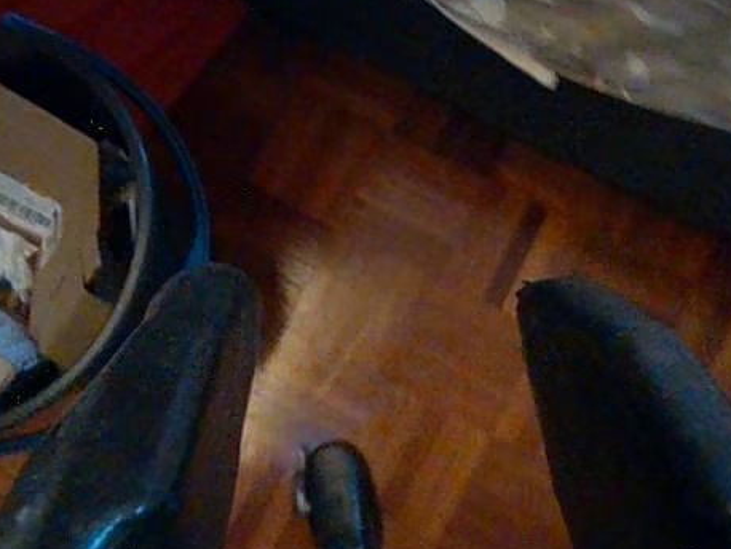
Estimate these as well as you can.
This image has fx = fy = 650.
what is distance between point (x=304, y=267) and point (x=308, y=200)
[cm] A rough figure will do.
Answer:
Best guess: 8 centimetres.
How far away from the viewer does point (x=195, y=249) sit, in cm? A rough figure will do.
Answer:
Roughly 54 centimetres.
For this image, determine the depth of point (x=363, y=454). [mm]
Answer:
Estimated at 695 millimetres.
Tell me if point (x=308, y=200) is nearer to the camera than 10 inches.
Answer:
No
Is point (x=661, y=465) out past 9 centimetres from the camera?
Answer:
No
